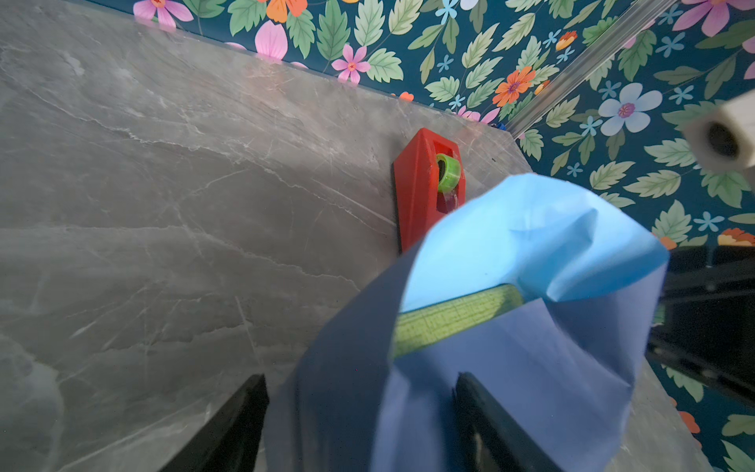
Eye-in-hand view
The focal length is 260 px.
> what depth is the gift box near (453,319) at
Estimated at 12.4 cm.
> Side of the gift box near (453,319) with respect to the end effector: left or right?
Going by the photo, right.
